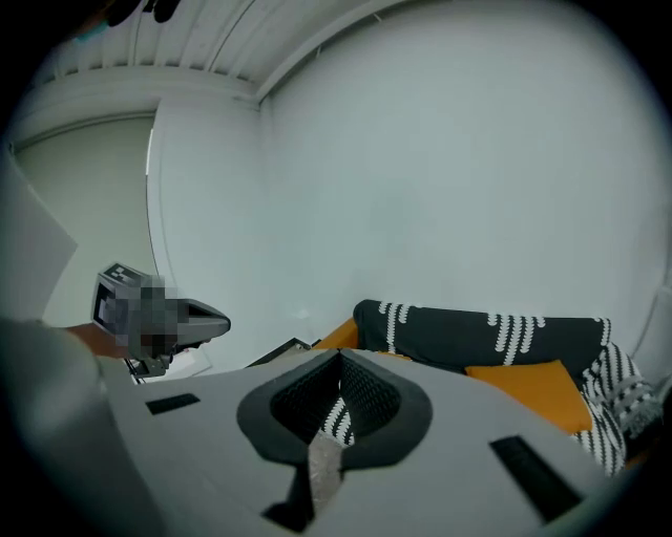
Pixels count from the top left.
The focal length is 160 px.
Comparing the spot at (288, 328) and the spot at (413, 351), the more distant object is the spot at (288, 328).
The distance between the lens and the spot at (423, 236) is 0.72 m.
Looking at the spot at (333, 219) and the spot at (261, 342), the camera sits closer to the spot at (333, 219).
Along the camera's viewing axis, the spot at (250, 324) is 1.21 m out.
